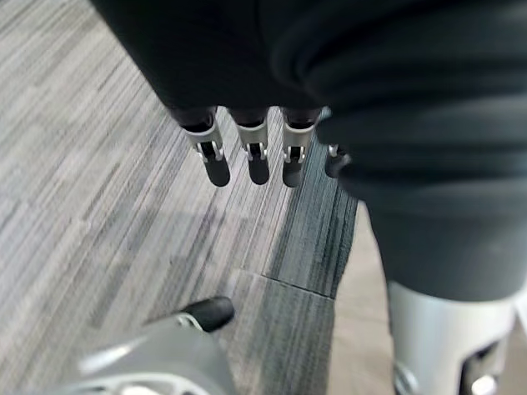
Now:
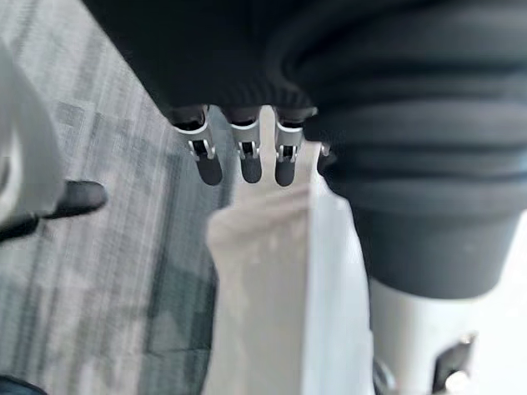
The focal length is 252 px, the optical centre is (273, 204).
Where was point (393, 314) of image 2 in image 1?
on the gripper
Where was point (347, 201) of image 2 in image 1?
on the gripper
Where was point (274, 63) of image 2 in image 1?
on the gripper
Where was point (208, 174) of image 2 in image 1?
on the gripper
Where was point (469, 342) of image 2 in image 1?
on the gripper
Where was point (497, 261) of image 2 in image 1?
on the gripper
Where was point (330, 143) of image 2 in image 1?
on the gripper
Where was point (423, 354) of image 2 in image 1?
on the gripper
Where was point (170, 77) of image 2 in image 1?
on the gripper
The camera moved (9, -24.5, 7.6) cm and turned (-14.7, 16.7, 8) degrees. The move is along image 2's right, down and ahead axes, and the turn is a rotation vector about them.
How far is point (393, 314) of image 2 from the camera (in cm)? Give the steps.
In image 1: it moves with the camera, so can't triangulate
Depth by eye ≈ 6.9 cm
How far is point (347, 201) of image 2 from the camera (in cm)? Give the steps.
In image 1: it moves with the camera, so can't triangulate
Depth by eye ≈ 6.6 cm
